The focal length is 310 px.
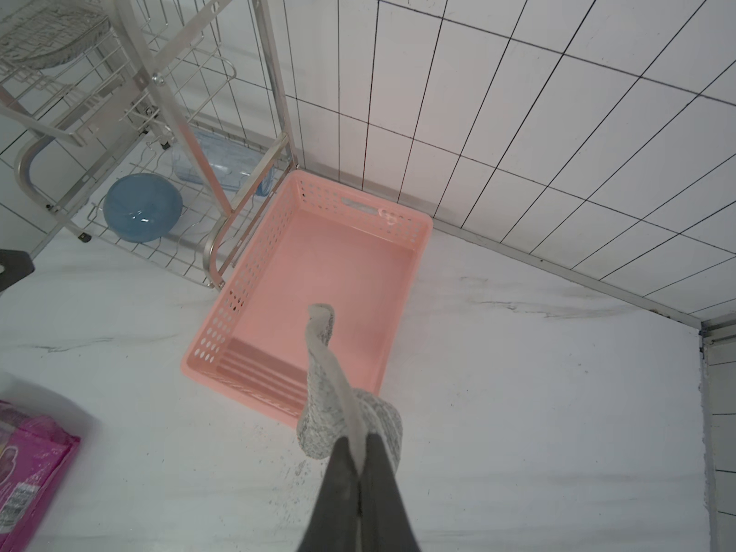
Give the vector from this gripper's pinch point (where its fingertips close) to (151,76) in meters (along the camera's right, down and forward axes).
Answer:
(-0.172, -0.199, 0.148)

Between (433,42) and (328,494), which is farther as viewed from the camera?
(433,42)

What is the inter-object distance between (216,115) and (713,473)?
995mm

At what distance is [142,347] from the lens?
47.3 cm

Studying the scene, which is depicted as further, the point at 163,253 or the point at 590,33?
the point at 163,253

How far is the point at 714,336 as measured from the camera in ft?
1.791

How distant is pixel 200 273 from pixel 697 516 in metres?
0.810

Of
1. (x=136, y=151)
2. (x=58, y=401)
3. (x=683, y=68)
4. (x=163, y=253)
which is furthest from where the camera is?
(x=136, y=151)

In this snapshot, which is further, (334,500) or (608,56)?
(608,56)

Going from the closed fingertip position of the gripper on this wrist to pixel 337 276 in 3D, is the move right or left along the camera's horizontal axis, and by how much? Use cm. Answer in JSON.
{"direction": "left", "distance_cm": 5.3}

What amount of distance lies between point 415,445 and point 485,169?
40.6 centimetres

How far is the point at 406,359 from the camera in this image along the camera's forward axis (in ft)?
1.614

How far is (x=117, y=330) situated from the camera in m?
0.481

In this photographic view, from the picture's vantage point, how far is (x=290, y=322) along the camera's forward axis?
503mm

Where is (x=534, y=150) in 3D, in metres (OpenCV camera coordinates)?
(0.235, -0.166, 0.443)

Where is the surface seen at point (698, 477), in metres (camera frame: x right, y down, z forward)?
(0.476, 0.270, 0.453)

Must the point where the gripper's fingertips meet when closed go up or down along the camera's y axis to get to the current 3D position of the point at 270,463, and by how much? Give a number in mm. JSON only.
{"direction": "down", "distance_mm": 189}

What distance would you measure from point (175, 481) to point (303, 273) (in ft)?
1.065

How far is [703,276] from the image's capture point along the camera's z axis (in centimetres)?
47.6

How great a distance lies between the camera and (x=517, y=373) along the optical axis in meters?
0.495

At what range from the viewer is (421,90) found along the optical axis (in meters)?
0.438

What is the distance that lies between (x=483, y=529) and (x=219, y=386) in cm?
38.5

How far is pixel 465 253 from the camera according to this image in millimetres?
579

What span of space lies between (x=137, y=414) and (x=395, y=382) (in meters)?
0.375

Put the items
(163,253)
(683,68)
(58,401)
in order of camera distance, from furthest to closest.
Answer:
1. (163,253)
2. (58,401)
3. (683,68)

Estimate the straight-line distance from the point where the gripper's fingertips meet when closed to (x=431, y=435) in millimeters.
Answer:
402

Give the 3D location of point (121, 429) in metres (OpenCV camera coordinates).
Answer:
(-0.346, 0.201, 0.426)
